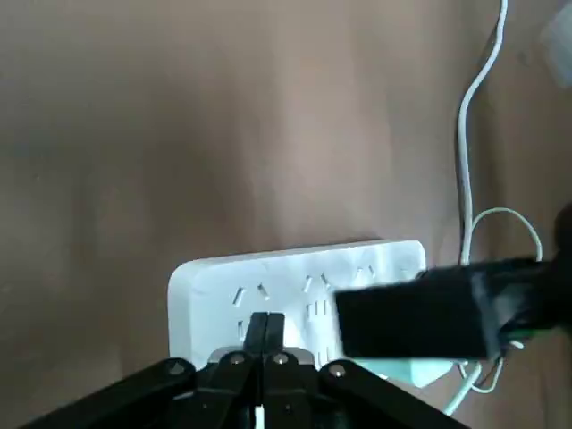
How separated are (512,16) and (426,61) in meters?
0.291

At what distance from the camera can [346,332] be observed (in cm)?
16.7

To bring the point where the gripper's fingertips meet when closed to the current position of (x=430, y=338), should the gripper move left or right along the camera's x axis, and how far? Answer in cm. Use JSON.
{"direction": "right", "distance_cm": 6.5}

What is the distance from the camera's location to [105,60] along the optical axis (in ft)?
0.492

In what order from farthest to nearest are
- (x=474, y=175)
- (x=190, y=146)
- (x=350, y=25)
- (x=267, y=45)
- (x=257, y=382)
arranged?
(x=474, y=175) > (x=350, y=25) > (x=267, y=45) > (x=190, y=146) > (x=257, y=382)

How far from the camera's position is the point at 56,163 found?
0.137 meters

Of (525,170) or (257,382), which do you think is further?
(525,170)

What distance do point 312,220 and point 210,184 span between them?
7.3 centimetres

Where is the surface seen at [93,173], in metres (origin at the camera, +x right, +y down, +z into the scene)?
(-0.082, -0.019, 0.145)

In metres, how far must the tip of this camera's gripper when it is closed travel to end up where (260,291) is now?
0.018

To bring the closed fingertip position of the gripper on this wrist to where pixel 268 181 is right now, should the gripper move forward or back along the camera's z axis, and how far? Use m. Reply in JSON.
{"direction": "forward", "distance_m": 0.047}

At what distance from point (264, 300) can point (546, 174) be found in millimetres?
596

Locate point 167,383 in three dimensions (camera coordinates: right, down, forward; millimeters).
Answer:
(-34, 46, 97)

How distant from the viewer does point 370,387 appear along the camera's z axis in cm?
9.4

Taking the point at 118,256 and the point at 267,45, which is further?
the point at 267,45

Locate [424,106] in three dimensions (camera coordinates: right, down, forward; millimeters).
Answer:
(129, -106, 323)

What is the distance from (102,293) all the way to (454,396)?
1.074 feet

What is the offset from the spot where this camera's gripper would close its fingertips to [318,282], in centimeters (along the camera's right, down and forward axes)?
(2.5, -1.7, 2.7)

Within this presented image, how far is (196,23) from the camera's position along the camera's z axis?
0.179 m

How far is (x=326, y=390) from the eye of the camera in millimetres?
100

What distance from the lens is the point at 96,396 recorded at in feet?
0.299

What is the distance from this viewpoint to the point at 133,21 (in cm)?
15.9

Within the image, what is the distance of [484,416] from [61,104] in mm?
459

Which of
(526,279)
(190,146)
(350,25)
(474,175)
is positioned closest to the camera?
(526,279)

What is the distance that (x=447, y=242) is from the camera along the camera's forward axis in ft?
1.100

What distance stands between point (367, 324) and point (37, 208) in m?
0.145

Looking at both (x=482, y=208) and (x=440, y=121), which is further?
(x=482, y=208)
